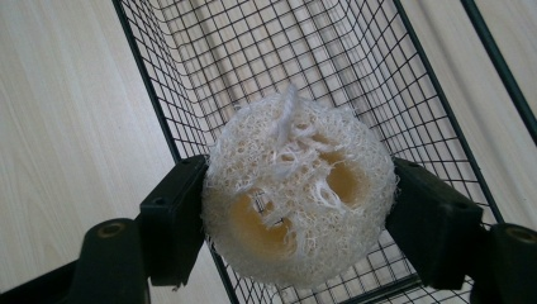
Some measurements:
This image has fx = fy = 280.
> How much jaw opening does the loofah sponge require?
5.4cm
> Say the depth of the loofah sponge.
7.3cm
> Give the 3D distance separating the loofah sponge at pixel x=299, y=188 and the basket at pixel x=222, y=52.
19.3cm
